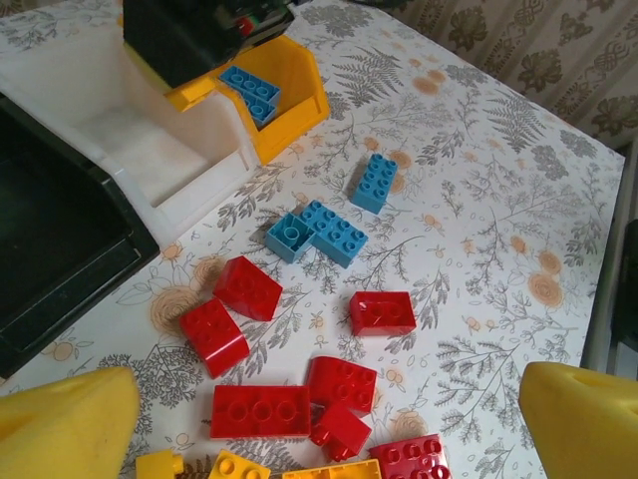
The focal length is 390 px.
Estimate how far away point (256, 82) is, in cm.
43.5
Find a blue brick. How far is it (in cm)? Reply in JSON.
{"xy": [371, 194], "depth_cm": 39.1}
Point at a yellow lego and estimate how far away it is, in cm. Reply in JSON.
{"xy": [162, 464], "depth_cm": 21.7}
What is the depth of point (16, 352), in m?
0.227
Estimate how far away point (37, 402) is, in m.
0.073
